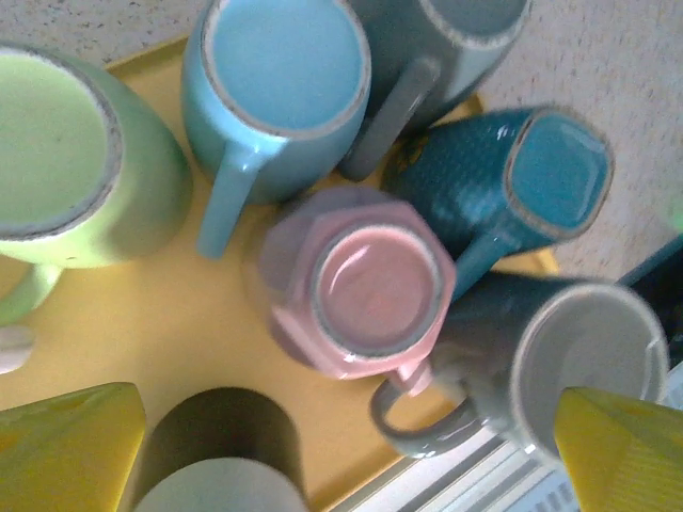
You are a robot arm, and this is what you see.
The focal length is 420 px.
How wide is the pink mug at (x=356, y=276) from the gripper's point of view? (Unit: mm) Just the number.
77
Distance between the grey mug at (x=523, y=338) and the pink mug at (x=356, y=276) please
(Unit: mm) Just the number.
66
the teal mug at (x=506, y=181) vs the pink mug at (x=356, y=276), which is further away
teal mug
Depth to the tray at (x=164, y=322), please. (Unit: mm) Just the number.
225
